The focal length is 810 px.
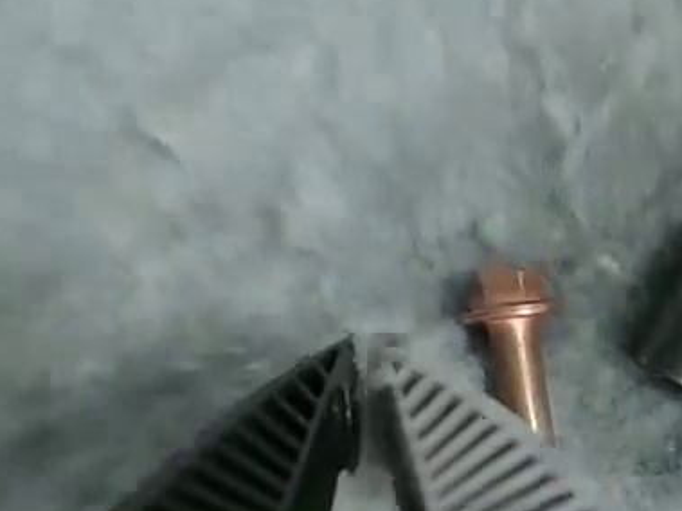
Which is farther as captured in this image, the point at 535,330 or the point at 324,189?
the point at 324,189

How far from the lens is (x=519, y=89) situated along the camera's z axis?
0.190 meters

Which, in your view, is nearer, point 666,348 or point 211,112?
point 666,348

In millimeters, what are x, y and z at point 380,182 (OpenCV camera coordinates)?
(9, -17, 193)

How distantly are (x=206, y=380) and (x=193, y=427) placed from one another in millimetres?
11

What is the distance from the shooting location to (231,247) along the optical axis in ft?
0.653

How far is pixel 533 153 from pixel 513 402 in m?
0.058

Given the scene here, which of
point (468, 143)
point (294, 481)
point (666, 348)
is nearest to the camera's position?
point (294, 481)

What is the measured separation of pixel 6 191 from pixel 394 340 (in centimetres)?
11.3

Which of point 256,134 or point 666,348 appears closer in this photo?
point 666,348

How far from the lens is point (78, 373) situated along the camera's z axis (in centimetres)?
20.1

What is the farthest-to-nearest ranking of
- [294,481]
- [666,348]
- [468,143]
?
[468,143]
[666,348]
[294,481]

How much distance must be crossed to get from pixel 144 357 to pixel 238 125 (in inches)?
2.44

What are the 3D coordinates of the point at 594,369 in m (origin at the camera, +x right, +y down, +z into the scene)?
(0.054, 0.024, 0.170)

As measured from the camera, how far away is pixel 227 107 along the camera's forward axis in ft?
0.689

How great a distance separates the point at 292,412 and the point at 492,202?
8.7 centimetres

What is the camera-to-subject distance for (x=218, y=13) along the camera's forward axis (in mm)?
219

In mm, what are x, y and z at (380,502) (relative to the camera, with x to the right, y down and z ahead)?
(9, 53, 174)

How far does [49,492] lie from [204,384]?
0.044 m

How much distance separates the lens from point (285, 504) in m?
0.096

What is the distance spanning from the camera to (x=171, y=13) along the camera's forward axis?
22.3cm

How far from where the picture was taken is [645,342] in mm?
160

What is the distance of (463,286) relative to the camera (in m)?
0.182
